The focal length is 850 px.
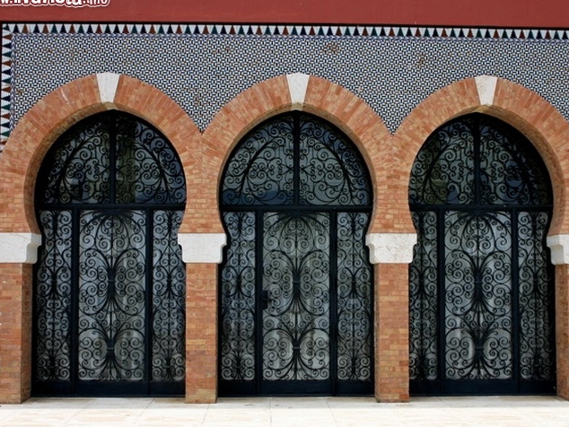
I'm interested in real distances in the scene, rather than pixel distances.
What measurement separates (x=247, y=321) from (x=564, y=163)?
427 cm

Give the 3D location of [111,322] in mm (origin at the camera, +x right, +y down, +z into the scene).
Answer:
(-2093, 1322, 10388)

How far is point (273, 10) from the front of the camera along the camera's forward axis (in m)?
10.3

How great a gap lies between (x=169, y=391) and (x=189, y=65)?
394 centimetres

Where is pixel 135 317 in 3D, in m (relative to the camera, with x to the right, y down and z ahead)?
(-1.81, 1.26, 10.39)

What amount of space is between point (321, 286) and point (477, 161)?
2.48m

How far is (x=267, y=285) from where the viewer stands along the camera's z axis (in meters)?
10.4

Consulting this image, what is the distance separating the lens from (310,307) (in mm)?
10437

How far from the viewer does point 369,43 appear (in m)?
10.3

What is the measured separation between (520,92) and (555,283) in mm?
2390

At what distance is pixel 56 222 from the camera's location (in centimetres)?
1047

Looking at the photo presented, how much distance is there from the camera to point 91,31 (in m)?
10.3

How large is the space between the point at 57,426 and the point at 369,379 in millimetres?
3731

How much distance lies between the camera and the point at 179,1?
10266mm

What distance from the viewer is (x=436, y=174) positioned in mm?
10567

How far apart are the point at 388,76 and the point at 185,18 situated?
2531 mm

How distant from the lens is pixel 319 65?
405 inches

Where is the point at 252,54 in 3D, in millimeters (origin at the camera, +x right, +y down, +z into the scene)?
(-382, -1913, 10281)
